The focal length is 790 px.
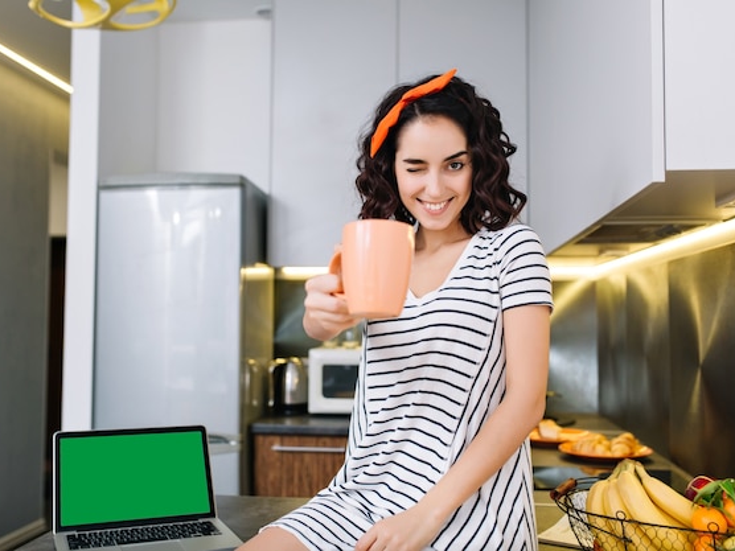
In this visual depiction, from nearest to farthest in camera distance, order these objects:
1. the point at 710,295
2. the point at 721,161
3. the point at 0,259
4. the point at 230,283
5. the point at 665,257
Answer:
the point at 721,161
the point at 710,295
the point at 665,257
the point at 230,283
the point at 0,259

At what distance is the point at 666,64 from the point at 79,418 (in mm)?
2337

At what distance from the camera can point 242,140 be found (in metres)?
3.22

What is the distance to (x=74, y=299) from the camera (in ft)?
9.05

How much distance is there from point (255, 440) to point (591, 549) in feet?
6.50

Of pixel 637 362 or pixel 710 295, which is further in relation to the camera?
pixel 637 362

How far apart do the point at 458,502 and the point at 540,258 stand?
326 millimetres

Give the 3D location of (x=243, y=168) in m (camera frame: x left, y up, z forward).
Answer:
(0.50, 0.43, 3.20)

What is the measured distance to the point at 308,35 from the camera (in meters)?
3.04

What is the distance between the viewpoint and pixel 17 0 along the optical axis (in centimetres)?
330

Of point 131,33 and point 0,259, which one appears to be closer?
point 131,33

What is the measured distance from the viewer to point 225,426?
2707mm

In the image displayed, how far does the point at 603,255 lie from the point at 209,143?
1.62 metres

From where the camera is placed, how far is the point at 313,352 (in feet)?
9.80

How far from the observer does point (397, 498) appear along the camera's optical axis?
41.0 inches

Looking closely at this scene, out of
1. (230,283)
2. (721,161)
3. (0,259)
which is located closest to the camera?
(721,161)

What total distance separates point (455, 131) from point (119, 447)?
67 centimetres

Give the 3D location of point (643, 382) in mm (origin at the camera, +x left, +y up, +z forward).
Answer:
(-854, -332, 2461)

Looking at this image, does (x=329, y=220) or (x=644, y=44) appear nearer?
(x=644, y=44)

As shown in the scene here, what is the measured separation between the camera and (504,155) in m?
1.13

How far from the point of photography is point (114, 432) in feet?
3.83

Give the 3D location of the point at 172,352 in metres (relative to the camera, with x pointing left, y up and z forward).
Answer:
(0.67, -0.26, 2.71)

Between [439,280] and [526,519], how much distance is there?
34 centimetres
